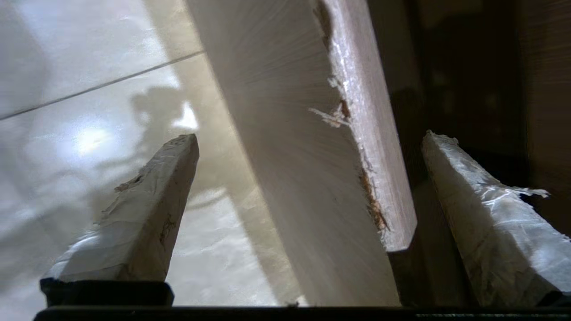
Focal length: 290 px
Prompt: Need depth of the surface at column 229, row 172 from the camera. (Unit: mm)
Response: 500 millimeters.

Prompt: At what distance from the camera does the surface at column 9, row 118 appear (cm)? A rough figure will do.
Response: 41 centimeters.

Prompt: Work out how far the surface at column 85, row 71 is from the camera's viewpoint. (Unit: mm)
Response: 419 millimeters.

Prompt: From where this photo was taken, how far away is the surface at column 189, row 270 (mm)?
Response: 522 millimeters.

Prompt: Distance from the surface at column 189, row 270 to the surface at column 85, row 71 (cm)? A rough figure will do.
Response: 37 centimeters.

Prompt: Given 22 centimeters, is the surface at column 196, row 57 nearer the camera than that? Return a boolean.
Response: False

